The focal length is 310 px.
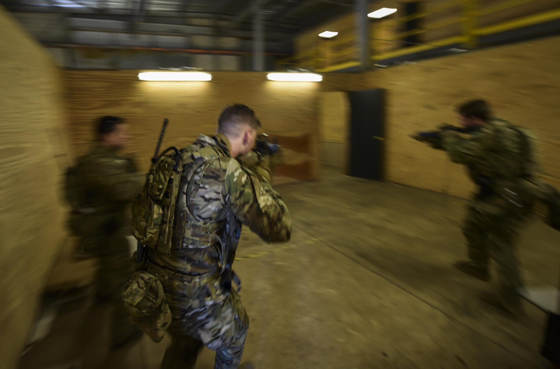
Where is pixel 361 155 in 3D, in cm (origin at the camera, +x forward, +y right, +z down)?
(733, 190, -69)

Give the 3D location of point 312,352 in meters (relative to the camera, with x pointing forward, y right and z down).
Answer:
(2.12, 0.22, 1.13)

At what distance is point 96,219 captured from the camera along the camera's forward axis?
222 centimetres

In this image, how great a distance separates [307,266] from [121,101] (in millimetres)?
4033

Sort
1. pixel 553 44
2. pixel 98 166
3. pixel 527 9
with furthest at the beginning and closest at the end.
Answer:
pixel 527 9, pixel 553 44, pixel 98 166

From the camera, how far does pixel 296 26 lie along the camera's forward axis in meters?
12.4

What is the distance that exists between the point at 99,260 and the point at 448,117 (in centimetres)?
558

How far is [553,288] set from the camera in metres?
2.77

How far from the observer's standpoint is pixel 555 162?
4195mm

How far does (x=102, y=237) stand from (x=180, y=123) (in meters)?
3.69

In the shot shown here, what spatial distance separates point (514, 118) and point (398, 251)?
2863 millimetres

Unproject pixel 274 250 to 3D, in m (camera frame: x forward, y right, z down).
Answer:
(3.75, -0.07, 0.79)

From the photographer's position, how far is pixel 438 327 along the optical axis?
2.32 metres

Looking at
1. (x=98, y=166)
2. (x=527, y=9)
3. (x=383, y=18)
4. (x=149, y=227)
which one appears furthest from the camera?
(x=383, y=18)

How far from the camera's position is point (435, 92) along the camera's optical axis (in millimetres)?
5648

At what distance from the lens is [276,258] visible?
11.6 feet

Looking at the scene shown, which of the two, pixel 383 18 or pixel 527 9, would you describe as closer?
pixel 527 9

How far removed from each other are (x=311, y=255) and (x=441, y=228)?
1.93 m

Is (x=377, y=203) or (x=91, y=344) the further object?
(x=377, y=203)

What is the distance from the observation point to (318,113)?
6770mm

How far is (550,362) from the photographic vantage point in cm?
193

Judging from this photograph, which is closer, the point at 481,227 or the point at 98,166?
the point at 98,166

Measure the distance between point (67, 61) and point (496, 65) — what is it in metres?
12.1
